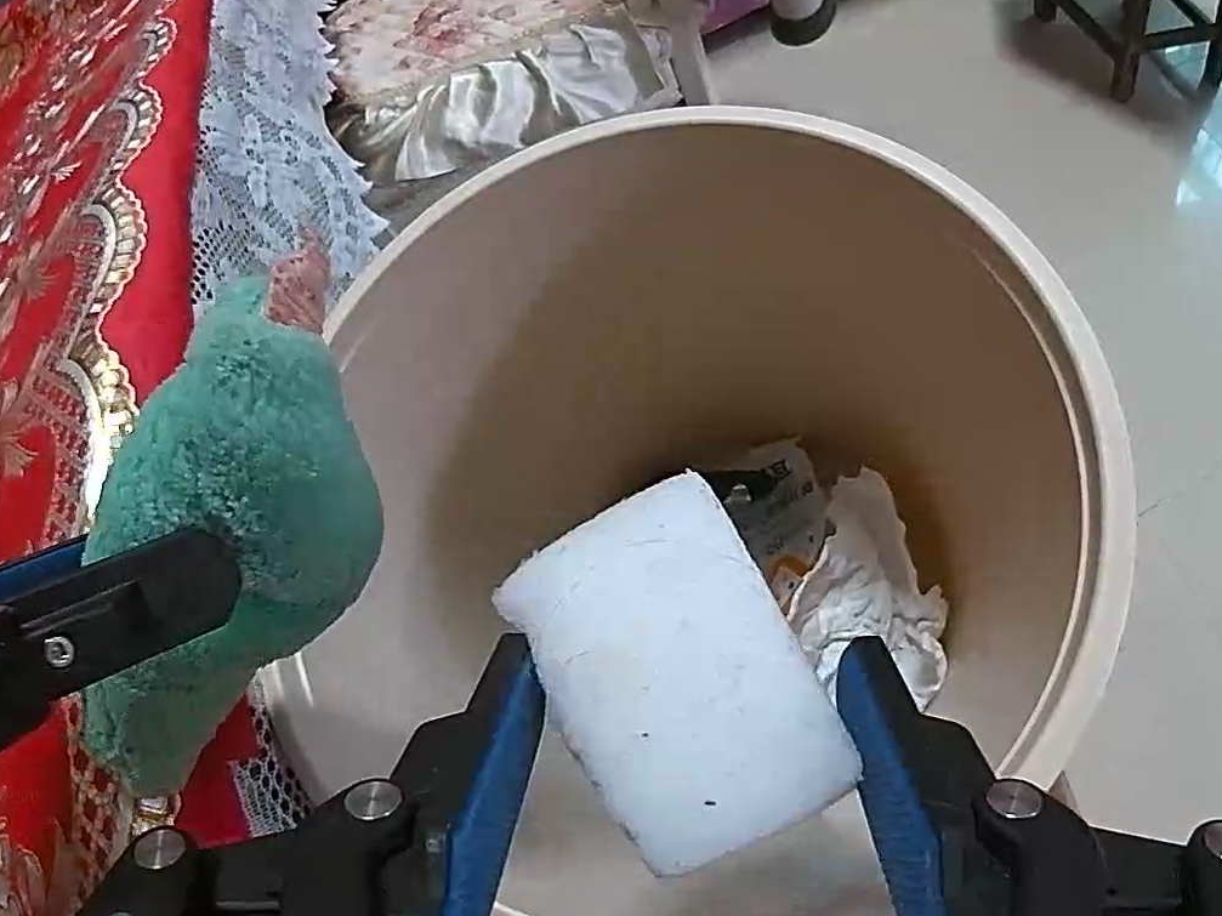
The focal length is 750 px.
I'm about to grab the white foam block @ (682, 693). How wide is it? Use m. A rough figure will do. I'd estimate 0.04 meters.
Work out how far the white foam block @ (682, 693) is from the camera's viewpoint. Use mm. Looks like 104 millimeters.
